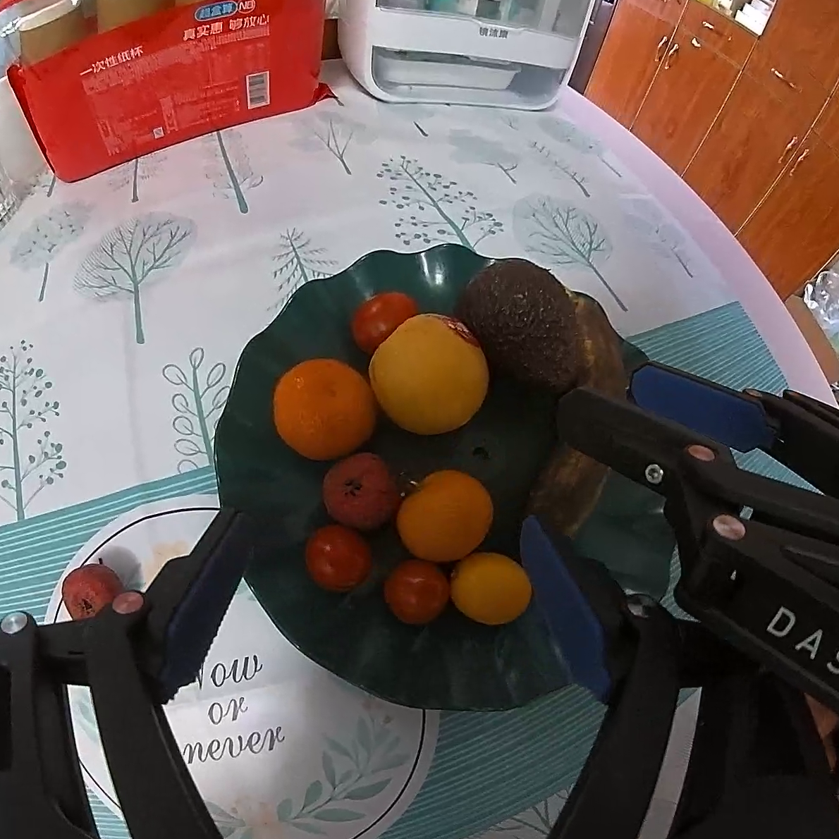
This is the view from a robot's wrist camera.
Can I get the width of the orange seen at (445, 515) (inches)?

About 1.6 in.

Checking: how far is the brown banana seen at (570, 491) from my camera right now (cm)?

The depth is 17.7 cm.

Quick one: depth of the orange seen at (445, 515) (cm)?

Depth: 16.4 cm.

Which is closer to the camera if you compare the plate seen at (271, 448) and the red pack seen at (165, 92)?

The plate is closer.

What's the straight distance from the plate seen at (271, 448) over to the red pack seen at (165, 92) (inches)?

approx 13.0 in

